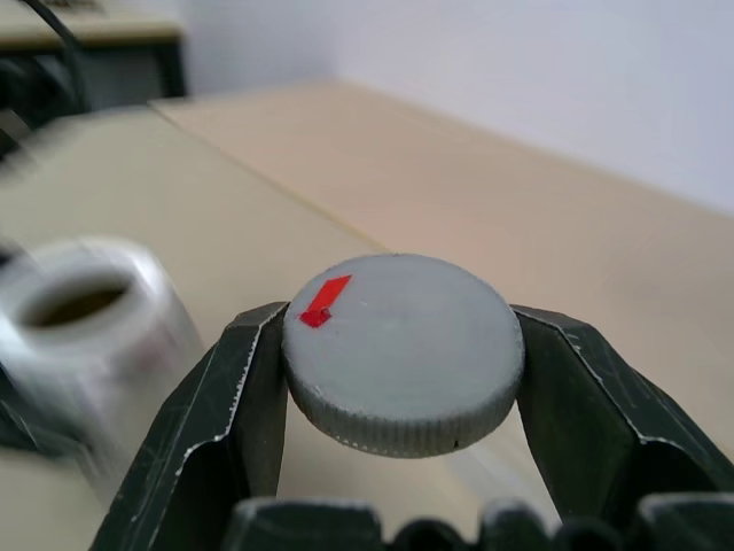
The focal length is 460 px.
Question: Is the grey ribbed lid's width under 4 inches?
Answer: yep

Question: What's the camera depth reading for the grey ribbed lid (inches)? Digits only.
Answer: 3.3

